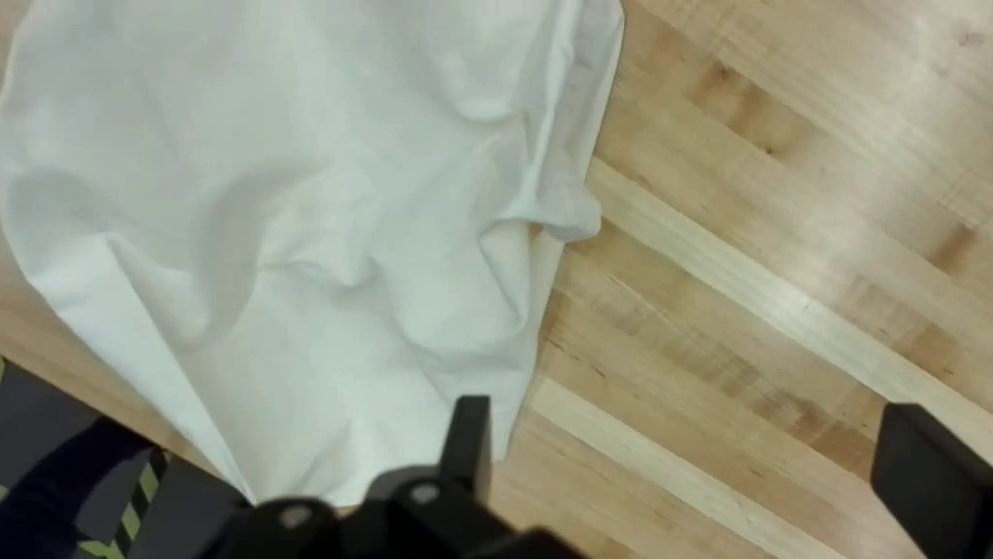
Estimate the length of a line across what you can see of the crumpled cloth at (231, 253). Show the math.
Physical size ≈ 27.7 cm
Endpoints: (12, 253), (561, 253)
Size in pixels = 561 − 12 = 549 px
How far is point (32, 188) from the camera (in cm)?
32.4
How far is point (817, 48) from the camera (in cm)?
37.4
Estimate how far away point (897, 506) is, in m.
0.15
